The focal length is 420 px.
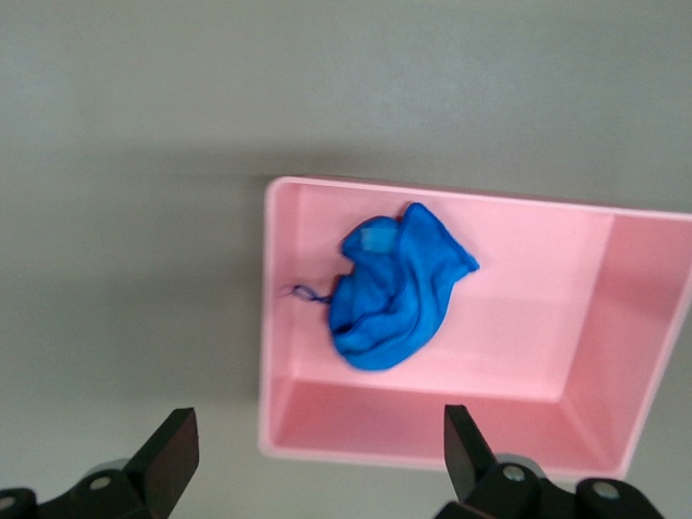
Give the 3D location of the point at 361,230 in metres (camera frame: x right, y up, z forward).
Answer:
(0.012, 0.028, 0.390)

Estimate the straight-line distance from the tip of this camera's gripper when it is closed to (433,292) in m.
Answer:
0.254

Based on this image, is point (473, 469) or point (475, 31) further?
point (475, 31)

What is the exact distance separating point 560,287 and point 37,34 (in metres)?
0.528

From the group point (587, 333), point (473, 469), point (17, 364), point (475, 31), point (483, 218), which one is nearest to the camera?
point (473, 469)

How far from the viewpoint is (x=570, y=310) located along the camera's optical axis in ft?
1.388

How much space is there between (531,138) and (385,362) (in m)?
0.251

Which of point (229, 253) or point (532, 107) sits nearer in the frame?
point (532, 107)

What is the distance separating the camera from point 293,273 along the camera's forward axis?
0.414m

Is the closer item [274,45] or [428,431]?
[274,45]

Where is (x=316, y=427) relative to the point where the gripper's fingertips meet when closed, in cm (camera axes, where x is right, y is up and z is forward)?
(-2.0, -9.8, 23.2)

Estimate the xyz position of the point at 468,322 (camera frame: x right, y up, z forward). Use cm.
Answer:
(12.4, -6.3, 43.0)

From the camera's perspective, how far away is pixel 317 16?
0.346 m

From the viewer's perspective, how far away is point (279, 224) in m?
0.327

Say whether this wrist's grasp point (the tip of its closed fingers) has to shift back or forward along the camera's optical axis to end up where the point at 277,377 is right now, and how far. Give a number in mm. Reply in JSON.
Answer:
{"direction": "forward", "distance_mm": 221}

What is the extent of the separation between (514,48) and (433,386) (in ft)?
1.105

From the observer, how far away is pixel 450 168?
38.2 cm

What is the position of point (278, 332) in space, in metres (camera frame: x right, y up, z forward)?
(-0.062, -0.063, 0.368)

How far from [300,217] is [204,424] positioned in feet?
0.883

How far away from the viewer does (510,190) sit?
388 millimetres

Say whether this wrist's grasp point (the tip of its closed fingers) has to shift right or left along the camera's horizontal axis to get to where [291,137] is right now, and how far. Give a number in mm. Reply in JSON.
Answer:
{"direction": "left", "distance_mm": 41}

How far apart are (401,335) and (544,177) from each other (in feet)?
0.648

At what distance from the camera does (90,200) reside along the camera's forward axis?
0.397m

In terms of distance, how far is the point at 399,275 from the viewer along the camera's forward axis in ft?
1.270

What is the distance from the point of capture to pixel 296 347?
1.451 feet

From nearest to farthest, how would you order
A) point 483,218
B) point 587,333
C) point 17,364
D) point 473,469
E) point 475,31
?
point 473,469, point 475,31, point 483,218, point 587,333, point 17,364

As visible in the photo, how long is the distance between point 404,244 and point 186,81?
240 mm
